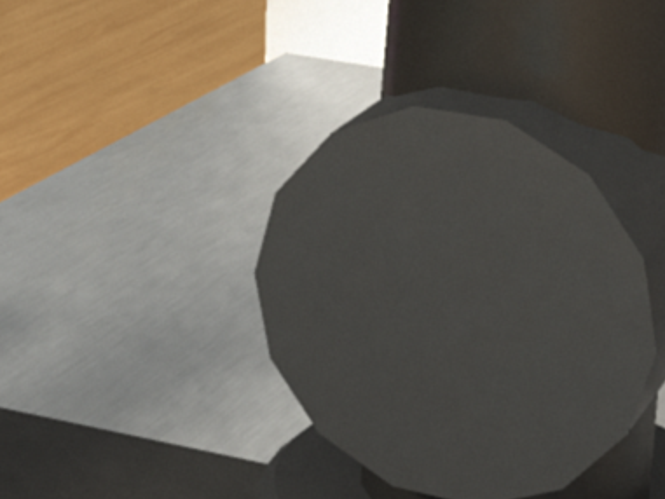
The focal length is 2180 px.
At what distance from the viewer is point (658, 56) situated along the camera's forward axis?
0.545 m

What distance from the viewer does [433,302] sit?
54.8 cm

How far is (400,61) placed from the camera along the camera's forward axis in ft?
1.841

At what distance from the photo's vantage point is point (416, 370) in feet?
1.826

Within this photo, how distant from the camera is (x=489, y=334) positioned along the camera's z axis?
0.545 meters

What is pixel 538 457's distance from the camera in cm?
55.1

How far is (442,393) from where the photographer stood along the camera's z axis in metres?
0.556

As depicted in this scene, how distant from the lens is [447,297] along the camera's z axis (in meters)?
0.546

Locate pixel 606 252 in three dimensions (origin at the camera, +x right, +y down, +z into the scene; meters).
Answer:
(0.065, 0.001, 0.526)

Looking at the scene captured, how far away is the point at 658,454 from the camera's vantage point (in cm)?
64.5
